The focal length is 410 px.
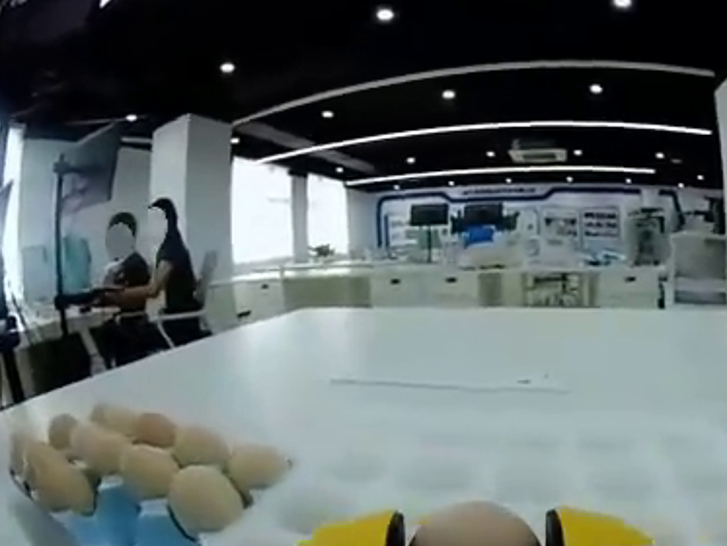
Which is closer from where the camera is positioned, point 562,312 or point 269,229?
point 562,312

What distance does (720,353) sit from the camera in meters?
0.437

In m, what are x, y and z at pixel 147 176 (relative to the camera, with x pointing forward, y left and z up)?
(5.045, 3.061, 1.366)

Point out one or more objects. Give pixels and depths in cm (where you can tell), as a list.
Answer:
- white tray (585, 472): 19.1 cm
- blue egg tray (139, 535)

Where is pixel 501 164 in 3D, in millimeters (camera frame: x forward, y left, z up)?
(5417, -1863, 1557)

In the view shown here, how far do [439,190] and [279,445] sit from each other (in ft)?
18.926

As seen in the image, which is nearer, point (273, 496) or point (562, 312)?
point (273, 496)

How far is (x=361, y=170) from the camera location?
6.056 meters

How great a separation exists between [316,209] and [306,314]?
511.2 centimetres

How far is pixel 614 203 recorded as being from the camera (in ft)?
16.059

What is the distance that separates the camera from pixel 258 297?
3.521m

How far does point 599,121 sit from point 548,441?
5618 millimetres

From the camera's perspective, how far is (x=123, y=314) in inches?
89.37

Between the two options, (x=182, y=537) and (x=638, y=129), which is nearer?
(x=182, y=537)

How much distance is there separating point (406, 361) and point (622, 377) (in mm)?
306

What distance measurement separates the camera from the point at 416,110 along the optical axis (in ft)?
16.960

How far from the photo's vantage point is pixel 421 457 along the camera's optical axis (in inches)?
9.51

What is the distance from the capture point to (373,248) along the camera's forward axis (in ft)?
20.251
